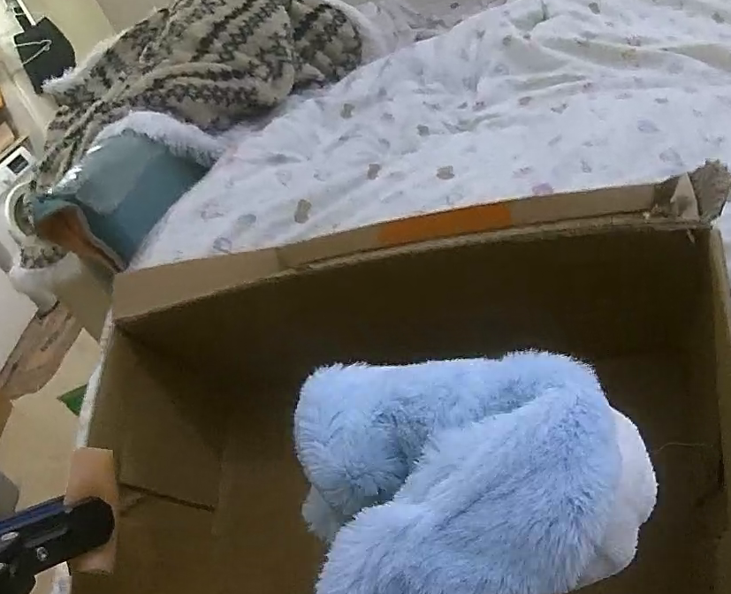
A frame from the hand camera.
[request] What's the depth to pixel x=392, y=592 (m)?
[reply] Approx. 0.067 metres
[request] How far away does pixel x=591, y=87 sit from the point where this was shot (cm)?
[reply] Approx. 65.2 centimetres
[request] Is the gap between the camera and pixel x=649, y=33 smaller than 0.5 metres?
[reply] No
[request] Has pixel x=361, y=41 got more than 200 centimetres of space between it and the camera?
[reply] No
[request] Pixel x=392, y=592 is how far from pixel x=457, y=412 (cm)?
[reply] Approx. 3.2 centimetres
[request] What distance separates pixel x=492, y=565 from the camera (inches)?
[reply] Approx. 2.6 inches
